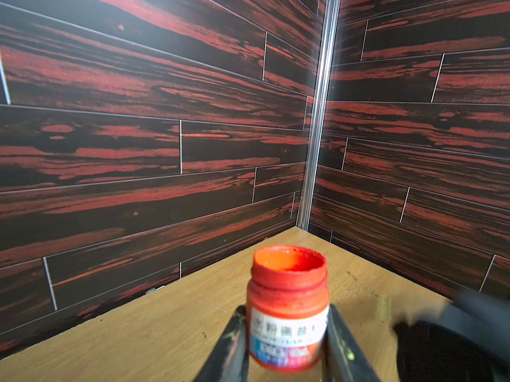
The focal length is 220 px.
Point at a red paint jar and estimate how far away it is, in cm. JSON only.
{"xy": [288, 295], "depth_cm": 7.4}
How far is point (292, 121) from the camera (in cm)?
72.1
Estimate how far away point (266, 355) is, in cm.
7.4
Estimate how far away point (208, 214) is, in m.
0.569
